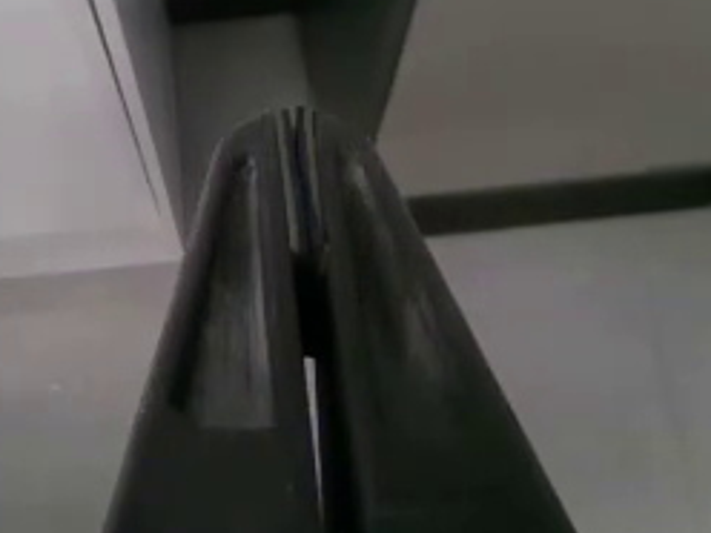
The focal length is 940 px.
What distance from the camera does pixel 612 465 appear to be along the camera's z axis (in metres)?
1.086

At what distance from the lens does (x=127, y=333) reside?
3.407 ft

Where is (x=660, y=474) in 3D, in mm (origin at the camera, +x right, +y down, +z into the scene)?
(325, 222, 1092)

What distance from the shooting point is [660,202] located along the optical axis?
1.103 m

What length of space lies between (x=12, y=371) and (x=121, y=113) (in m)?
0.463

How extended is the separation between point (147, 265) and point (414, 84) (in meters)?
0.463

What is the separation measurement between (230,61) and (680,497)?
0.701 meters

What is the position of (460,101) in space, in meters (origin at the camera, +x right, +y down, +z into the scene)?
(0.080, -0.130, 0.749)

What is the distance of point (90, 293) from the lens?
104.2 centimetres

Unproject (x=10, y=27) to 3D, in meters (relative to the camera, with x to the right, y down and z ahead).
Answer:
(-0.205, -0.142, 0.530)

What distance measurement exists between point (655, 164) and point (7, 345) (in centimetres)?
71.2

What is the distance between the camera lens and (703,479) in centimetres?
109.8

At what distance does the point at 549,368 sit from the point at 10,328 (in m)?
0.602

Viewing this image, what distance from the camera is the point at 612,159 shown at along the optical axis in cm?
94.4

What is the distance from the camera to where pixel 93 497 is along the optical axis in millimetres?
1001

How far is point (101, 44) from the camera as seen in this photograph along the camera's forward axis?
567 millimetres

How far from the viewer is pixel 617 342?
1.110m

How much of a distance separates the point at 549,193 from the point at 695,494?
0.366 meters
